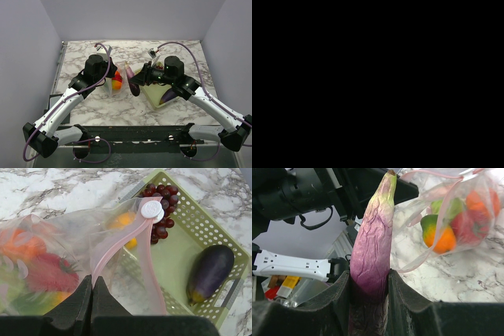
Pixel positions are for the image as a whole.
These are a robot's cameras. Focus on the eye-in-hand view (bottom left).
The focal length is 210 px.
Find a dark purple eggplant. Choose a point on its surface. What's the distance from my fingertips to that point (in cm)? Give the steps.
Where the fingertips would meet: at (94, 280), depth ≈ 14.9 cm
Dark purple eggplant: at (209, 273), depth ≈ 44.8 cm
Forward = object depth − fingertip depth = 44.8 − 14.9 = 29.9 cm
Right of the fingertips ≈ 23.3 cm
Down from the fingertips ≈ 2.2 cm
Straight-line distance = √(forward² + right² + down²) = √(29.9² + 23.3² + 2.2²) = 38.0 cm
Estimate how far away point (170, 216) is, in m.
0.523
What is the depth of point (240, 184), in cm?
65.1
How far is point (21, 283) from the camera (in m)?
0.310
